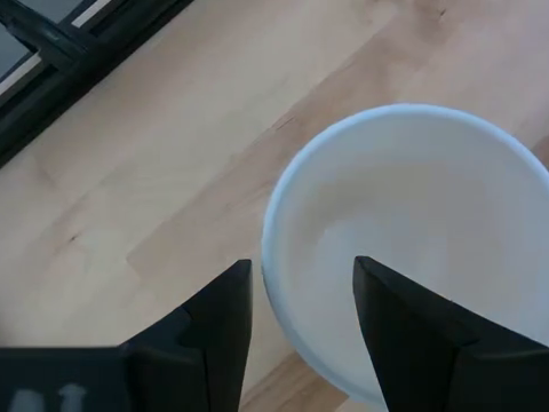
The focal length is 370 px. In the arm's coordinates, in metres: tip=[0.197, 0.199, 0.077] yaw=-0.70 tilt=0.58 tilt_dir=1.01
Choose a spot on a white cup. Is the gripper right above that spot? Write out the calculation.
White cup: pixel (414, 189)
Going straight down, the gripper lands at: (301, 278)
Gap right in the picture ~ 0.042 m
Gap up in the picture ~ 0.031 m
Picture right, in the arm's axes = (cos(yaw), sin(yaw)) = (cos(-0.70), sin(-0.70)) = (0.765, -0.644)
Picture up, in the arm's axes = (-sin(yaw), cos(yaw)) = (0.644, 0.765)
Move = gap right * picture right + gap up * picture up = 0.042 * (0.765, -0.644) + 0.031 * (0.644, 0.765) = (0.052, -0.003) m
Goal = tip + move = (0.197, 0.199) + (0.052, -0.003) = (0.249, 0.196) m
Distance to move = sqrt(0.052**2 + (-0.003)**2) = 0.052 m
Lined up (within 0.02 m)? 0.052 >= 0.02, so no
